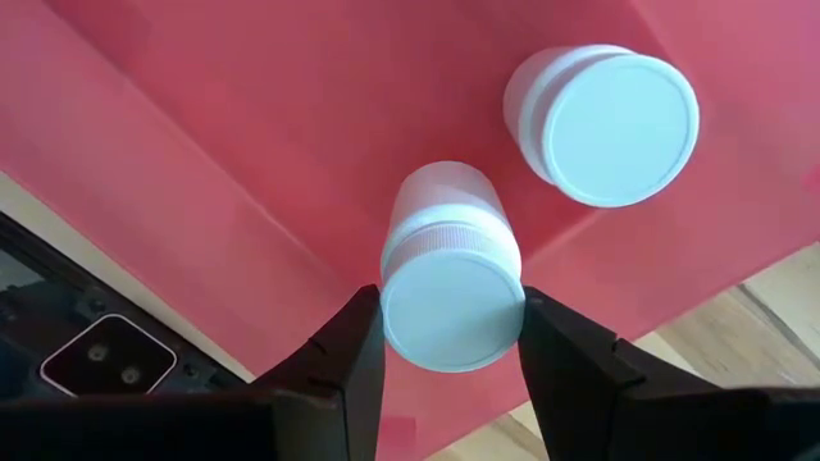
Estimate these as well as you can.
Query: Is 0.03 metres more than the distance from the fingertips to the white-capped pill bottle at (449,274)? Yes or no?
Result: Yes.
